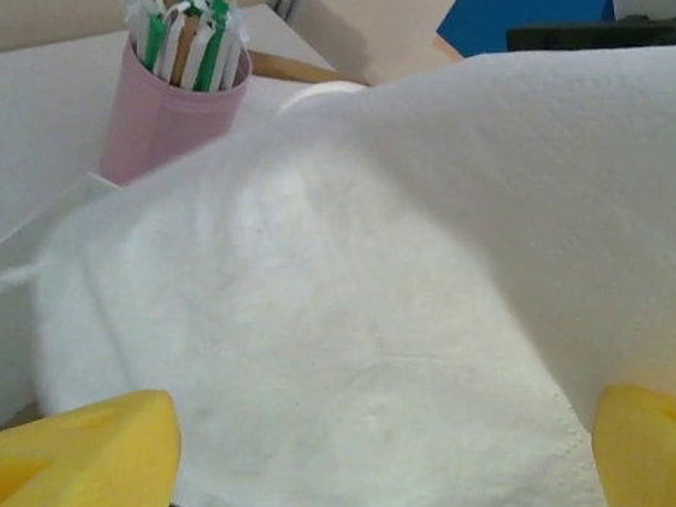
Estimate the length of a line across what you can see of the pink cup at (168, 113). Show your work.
Physical size ≈ 9.6 cm
Edges: (114, 103), (228, 126)
Size in the image = √((228 − 114)² + (126 − 103)²) = 116 px
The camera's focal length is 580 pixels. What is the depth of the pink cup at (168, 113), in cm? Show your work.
Depth = focal length × physical size ÷ size in the image = 580 × 9.6 ÷ 116 = 48.0 cm
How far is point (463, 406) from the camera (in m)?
0.112
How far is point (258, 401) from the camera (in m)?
0.118
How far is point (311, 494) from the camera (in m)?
0.120
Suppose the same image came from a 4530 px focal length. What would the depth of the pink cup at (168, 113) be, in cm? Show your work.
Depth = focal length × physical size ÷ size in the image = 4530 × 9.6 ÷ 116 = 374.9 cm
